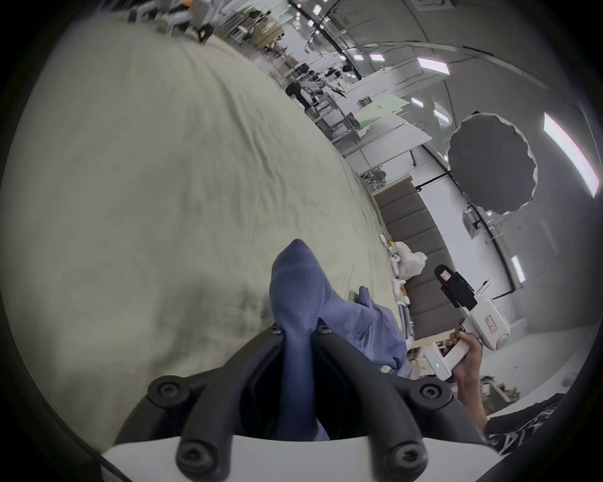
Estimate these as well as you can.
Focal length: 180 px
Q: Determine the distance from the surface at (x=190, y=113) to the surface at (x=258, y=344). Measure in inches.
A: Roughly 10.9 in in a straight line.
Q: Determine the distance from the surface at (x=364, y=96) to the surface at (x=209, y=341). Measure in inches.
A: Roughly 253.4 in in a straight line.
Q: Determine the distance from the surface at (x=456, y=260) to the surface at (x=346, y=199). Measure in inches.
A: Roughly 301.4 in in a straight line.
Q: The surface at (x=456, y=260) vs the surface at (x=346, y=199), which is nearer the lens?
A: That would be the surface at (x=346, y=199).
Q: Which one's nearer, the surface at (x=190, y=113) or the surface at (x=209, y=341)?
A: The surface at (x=209, y=341) is in front.
